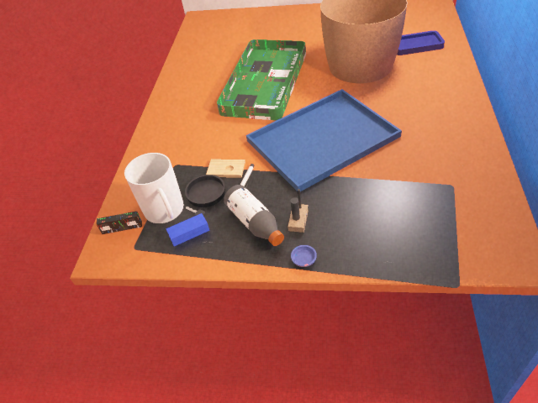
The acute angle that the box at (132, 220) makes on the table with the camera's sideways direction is 9 degrees.
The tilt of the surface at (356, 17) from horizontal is 84 degrees.
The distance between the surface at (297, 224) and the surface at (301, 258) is 3 inches.
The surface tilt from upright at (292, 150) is 90 degrees.
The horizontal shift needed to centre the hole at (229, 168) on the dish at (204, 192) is 3 inches.
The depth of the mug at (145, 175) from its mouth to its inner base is 5 inches.
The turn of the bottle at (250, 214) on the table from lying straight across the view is 55 degrees.
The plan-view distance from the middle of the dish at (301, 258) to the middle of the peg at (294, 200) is 4 inches.
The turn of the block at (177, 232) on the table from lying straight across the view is 27 degrees.
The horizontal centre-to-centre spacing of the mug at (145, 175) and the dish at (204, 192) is 4 inches.
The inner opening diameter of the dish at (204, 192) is 3 inches.
